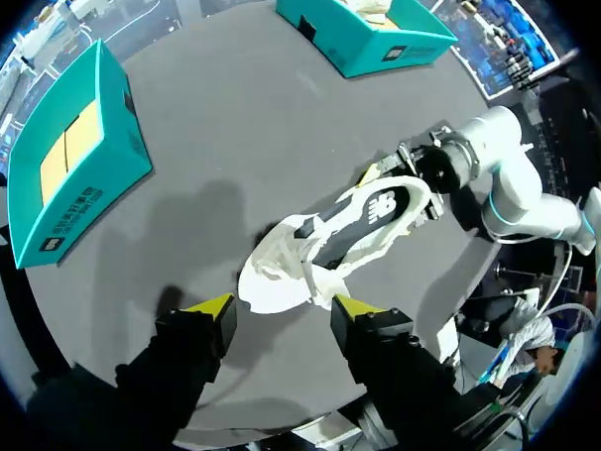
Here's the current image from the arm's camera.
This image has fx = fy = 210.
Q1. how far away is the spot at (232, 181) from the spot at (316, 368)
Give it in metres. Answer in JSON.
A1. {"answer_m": 0.362}

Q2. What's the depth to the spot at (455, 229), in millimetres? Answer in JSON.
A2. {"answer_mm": 390}

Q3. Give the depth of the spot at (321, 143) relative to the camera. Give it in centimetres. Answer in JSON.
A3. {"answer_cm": 33.2}

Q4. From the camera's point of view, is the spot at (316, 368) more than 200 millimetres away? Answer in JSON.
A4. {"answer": true}

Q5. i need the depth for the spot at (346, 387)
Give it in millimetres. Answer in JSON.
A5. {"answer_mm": 339}

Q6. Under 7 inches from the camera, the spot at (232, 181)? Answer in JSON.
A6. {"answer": false}

